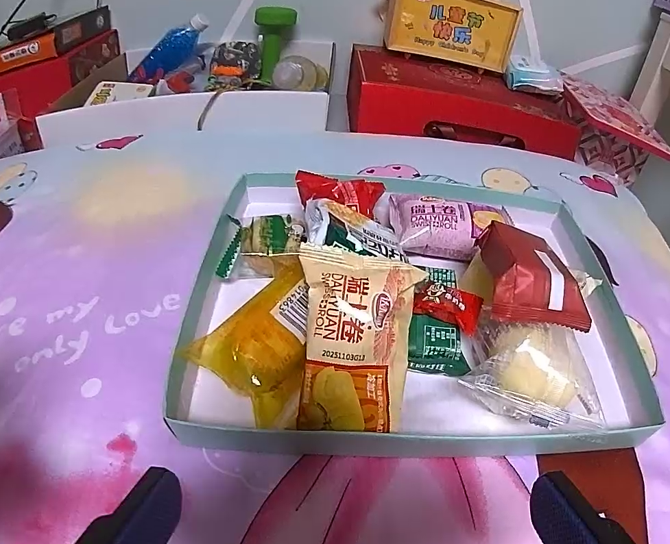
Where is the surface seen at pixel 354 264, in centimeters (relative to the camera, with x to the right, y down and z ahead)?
(1.0, -0.4, 21.3)

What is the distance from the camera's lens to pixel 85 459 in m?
0.185

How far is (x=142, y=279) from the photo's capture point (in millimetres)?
286

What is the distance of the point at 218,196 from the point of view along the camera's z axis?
0.366 meters

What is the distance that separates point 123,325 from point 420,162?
329mm

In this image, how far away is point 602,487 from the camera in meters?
0.184

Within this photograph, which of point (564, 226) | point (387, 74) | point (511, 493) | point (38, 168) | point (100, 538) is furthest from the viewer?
point (387, 74)

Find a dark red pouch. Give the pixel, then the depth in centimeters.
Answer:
[534, 279], 20.4 centimeters

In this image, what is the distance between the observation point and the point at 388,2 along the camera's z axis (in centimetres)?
59.5

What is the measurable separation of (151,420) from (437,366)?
165 millimetres

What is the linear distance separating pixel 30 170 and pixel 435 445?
51.9 cm

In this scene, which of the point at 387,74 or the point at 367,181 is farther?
the point at 387,74

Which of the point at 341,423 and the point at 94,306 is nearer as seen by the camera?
the point at 341,423

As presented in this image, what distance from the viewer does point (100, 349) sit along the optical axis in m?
0.239

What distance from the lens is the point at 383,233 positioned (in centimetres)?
26.1

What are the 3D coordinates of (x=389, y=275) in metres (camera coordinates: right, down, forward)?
(0.027, 0.001, 0.207)

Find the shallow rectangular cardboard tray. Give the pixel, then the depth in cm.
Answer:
(584,436), 18.5 cm

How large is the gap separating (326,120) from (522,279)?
0.356 metres

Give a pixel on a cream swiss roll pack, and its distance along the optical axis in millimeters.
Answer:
(352, 336), 193 millimeters

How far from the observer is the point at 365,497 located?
185 mm

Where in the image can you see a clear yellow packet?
[252,344]
